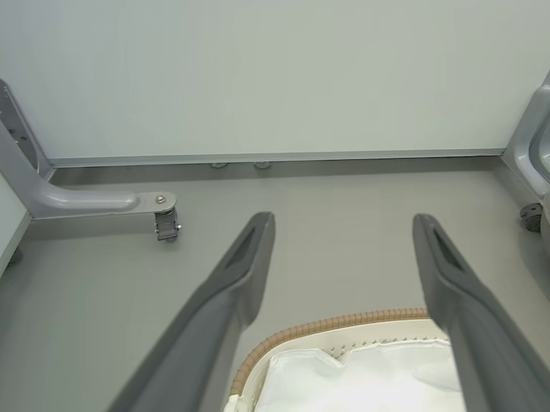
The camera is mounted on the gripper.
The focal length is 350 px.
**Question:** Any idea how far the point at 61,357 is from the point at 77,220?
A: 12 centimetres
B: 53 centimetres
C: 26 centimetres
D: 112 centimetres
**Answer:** C

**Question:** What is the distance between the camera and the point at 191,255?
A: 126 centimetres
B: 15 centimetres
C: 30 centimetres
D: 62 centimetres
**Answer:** D

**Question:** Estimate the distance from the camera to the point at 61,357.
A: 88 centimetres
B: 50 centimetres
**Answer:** B

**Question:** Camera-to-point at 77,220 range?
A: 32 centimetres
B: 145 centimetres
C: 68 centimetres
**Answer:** C

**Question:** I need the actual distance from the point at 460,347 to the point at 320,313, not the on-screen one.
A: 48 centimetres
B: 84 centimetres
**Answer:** A

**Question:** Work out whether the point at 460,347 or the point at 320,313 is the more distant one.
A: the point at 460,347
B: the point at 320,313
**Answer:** B

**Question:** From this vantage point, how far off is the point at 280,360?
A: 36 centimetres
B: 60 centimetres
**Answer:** A

